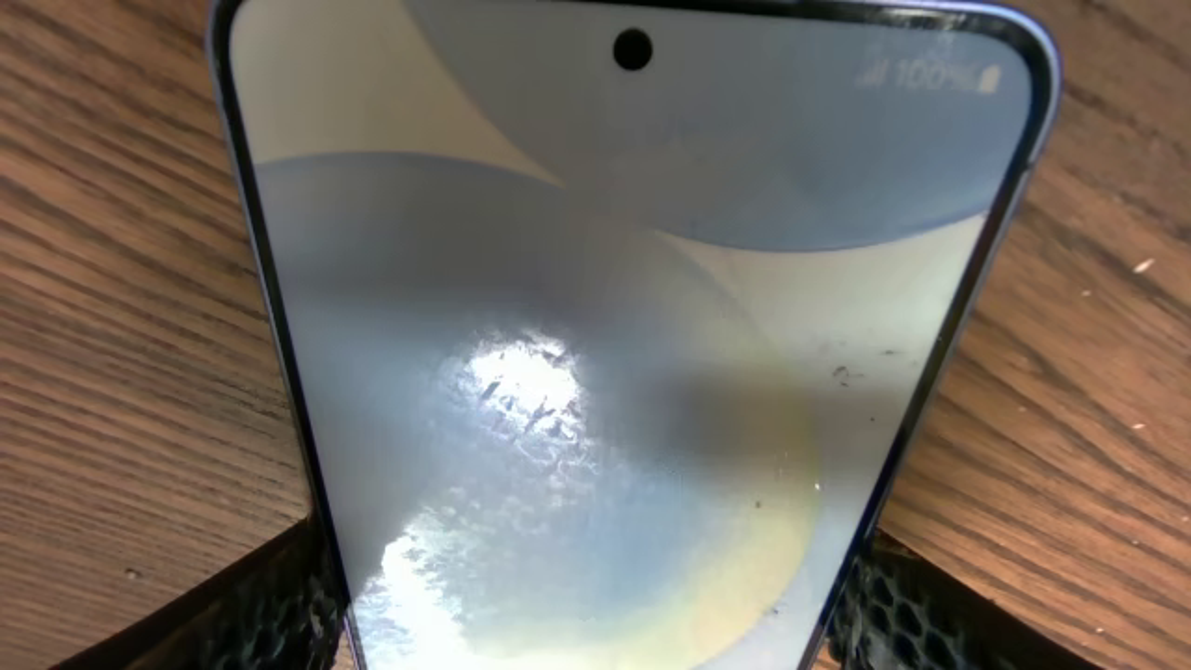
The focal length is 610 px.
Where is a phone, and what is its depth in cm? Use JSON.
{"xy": [629, 214], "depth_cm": 5.9}
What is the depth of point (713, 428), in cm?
7.2
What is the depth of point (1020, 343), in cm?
7.8
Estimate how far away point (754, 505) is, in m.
0.08
